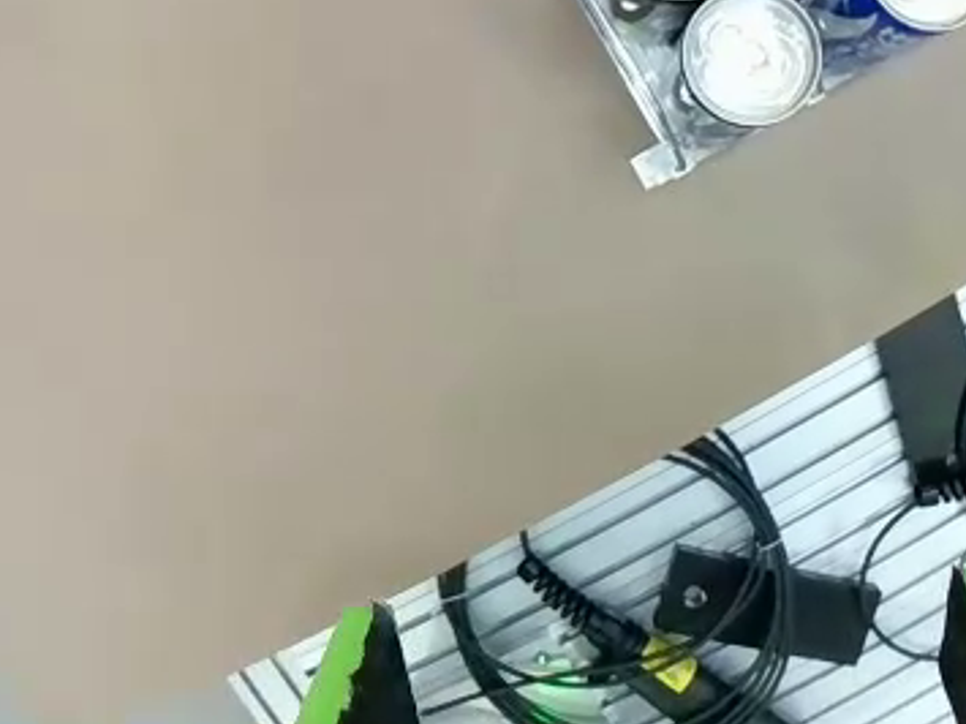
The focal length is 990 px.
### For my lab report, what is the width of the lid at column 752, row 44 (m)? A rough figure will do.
0.05 m

